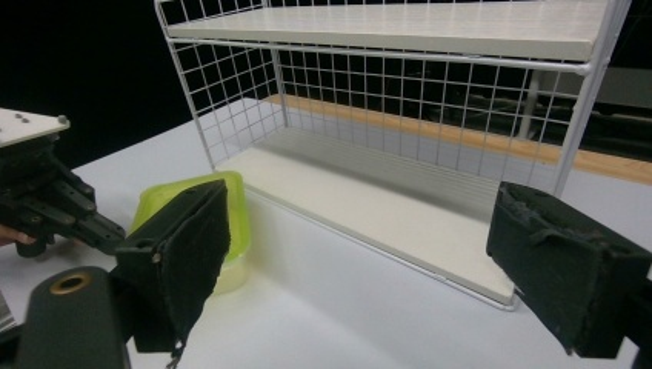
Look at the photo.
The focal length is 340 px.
Of the point at (617,297) and the point at (575,162), which has the smaller depth? The point at (617,297).
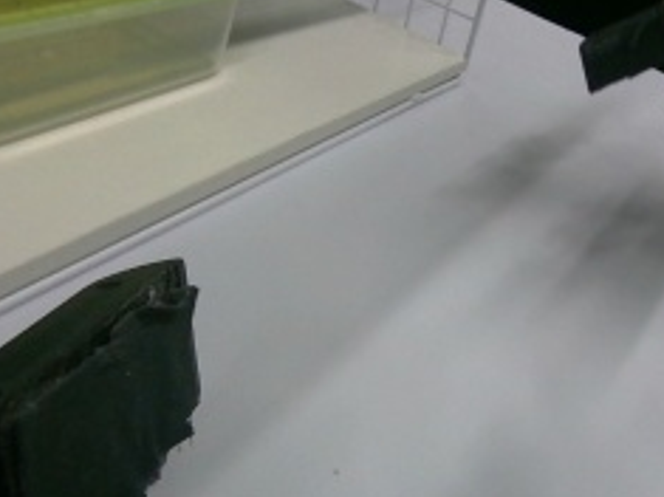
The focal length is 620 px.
Of the point at (35,216) and the point at (289,489), which has the smaller depth? The point at (289,489).
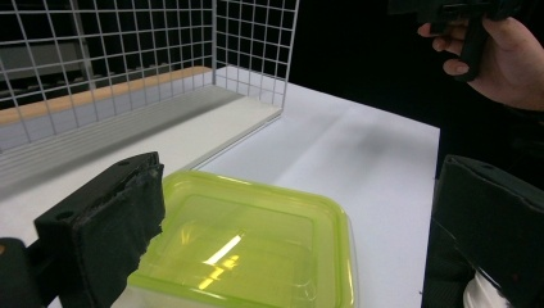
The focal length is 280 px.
Of the point at (285,167) and the point at (173,218), which has the smaller depth? The point at (173,218).
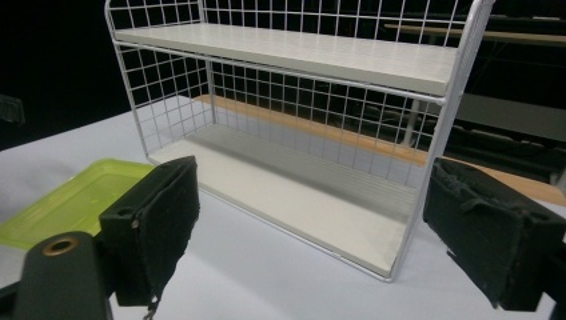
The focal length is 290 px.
Of the point at (407,172) and the point at (238,248), which has the smaller depth? The point at (238,248).
